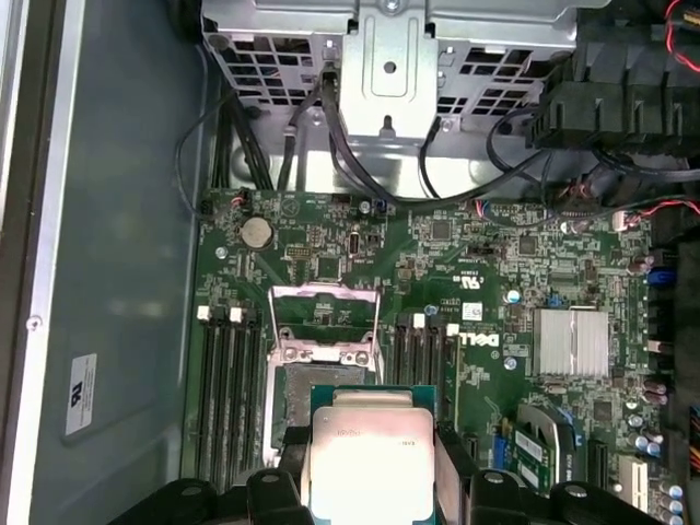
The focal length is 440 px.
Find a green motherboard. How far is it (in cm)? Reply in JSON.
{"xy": [470, 289], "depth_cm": 28.8}
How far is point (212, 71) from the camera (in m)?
0.30
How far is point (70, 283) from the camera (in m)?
0.17
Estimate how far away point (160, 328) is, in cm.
24.7
